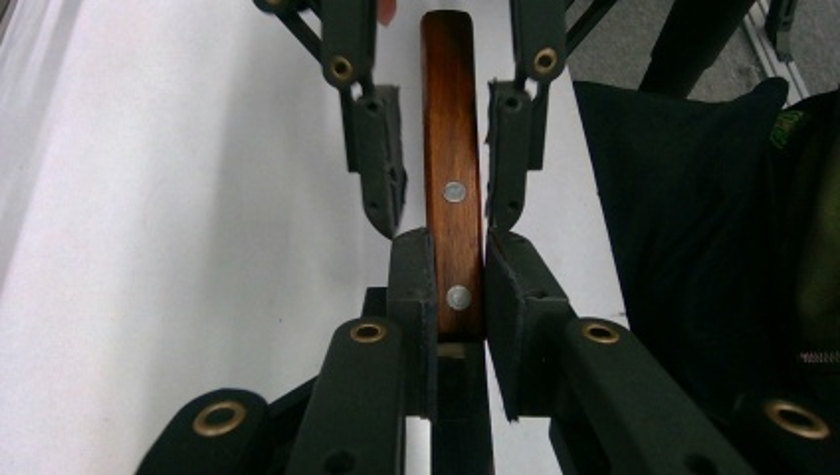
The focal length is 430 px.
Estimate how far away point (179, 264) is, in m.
0.17
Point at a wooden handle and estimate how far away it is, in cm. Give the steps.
Location: (452, 192)
Endpoints: (427, 176), (478, 174)
Apparent size = sqrt((478 - 427)**2 + (176 - 174)**2) = 51 px
Physical size ~ 1.2 cm
Distance from the camera = focal length * physical size / apparent size = 430 * 1.2 / 51 = 10.1 cm
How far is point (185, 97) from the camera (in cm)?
19.2
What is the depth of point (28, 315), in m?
0.16
